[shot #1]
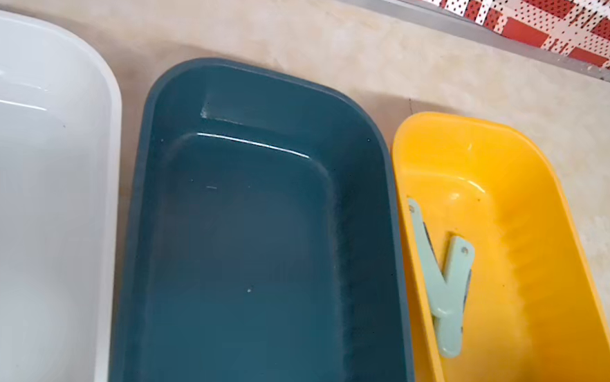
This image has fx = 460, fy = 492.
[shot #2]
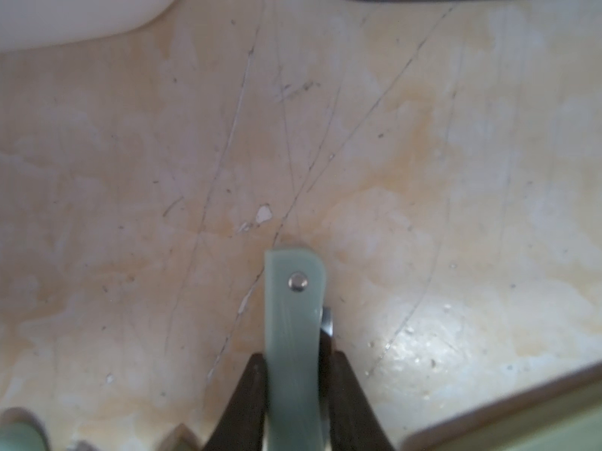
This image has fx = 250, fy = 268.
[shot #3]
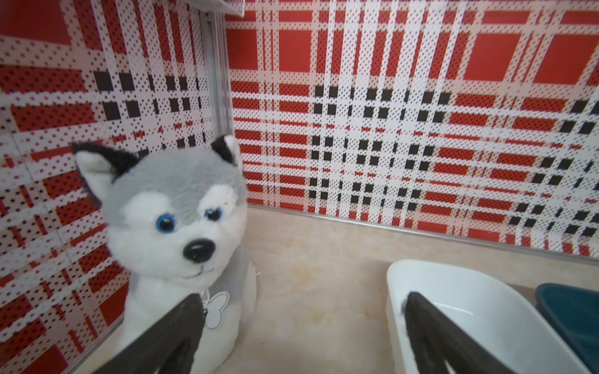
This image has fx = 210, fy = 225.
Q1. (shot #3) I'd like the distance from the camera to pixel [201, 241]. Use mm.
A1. Around 163 mm

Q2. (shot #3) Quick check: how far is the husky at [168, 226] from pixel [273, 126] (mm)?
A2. Around 382 mm

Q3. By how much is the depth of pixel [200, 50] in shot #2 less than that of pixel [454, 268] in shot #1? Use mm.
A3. 287 mm

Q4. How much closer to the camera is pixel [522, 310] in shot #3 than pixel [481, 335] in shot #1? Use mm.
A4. 125 mm

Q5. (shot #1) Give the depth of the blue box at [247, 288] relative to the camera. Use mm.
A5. Around 312 mm

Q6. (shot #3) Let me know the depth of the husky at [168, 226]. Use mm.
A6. Around 162 mm

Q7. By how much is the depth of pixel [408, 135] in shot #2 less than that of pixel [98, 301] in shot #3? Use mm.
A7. 201 mm

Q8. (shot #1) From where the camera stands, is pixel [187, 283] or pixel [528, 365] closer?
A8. Pixel [187, 283]

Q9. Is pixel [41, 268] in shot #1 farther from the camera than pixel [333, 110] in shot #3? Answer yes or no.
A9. No

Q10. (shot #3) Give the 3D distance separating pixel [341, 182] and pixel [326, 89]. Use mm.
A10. Around 208 mm

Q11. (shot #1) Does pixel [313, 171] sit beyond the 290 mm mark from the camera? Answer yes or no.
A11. Yes

